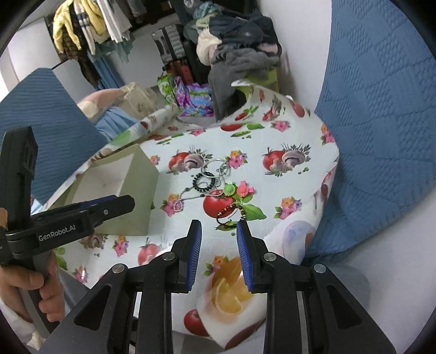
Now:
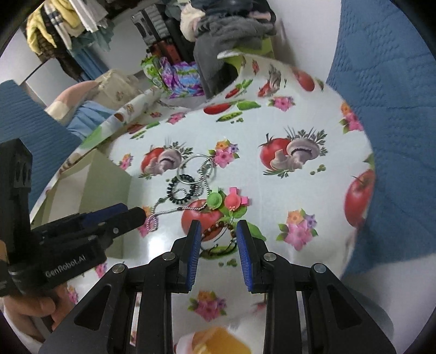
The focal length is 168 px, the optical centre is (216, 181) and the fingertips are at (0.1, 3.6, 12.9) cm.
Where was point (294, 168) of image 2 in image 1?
[286, 170]
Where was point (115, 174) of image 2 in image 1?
[149, 167]
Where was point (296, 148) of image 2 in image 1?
[288, 157]
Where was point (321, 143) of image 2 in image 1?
[306, 153]
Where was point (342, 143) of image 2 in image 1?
[321, 152]
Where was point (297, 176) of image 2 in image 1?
[288, 175]
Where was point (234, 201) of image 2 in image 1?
[244, 190]
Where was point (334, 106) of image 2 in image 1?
[317, 128]
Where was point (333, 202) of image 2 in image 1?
[313, 191]
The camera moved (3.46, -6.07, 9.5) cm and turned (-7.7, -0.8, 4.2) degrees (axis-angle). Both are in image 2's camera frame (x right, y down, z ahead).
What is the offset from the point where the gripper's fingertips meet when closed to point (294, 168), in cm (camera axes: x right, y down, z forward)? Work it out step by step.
Match in image 1: (286, 170)
Lens distortion: small
Without the rotation = (286, 170) rotated by (7.7, 0.8, -4.2) degrees = (288, 141)
Parallax in y = 141 − 168 = -27 px
Pixels from centre = 141 − 181 = -40 px
Depth = (focal length × move down − pixels from centre × move ahead) / parallax = (168 × (-6.07) − (-40) × 9.5) / (-27) = (-1019.76 − (-380)) / (-27) = -639.76 / (-27) = 23.7 cm
Right of the camera ≈ 11.9 cm
Down from the camera ≈ -2.1 cm
From the fingertips = (right, down, depth) − fingertips = (11.9, -2.1, 23.7) − (0.1, 3.6, 12.9) = (11.8, -5.7, 10.8) cm
Between the fingers? no
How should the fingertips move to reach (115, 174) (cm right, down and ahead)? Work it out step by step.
Match in image 1: (149, 167)
Lens distortion: too large to triangulate
Depth ≈ 28.4 cm
Right of the camera ≈ -19.6 cm
Down from the camera ≈ -1.5 cm
From the fingertips = (right, down, depth) − fingertips = (-19.6, -1.5, 28.4) − (0.1, 3.6, 12.9) = (-19.7, -5.1, 15.5) cm
Between the fingers? no
